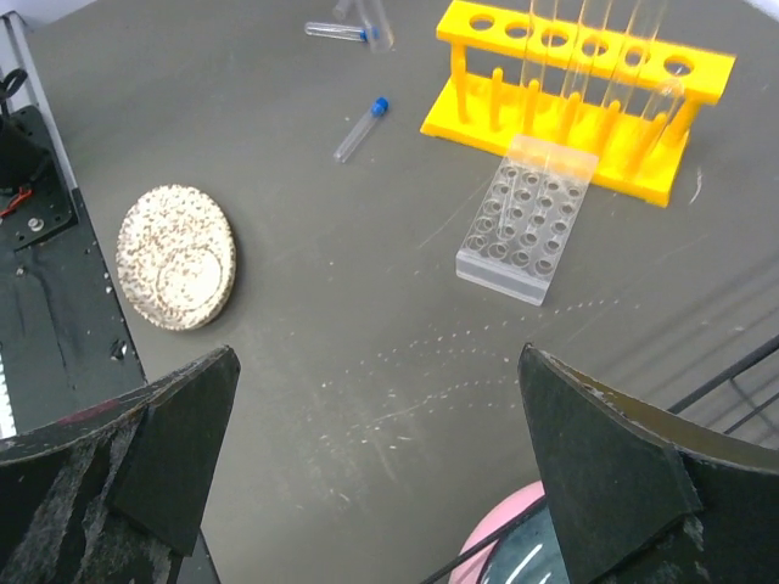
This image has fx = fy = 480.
Would you need to subtract from the round speckled plate at (177,248)'s x-coordinate to reach the centre's x? no
In standard image coordinates, is the x value of the round speckled plate at (177,248) greater than half the image width? no
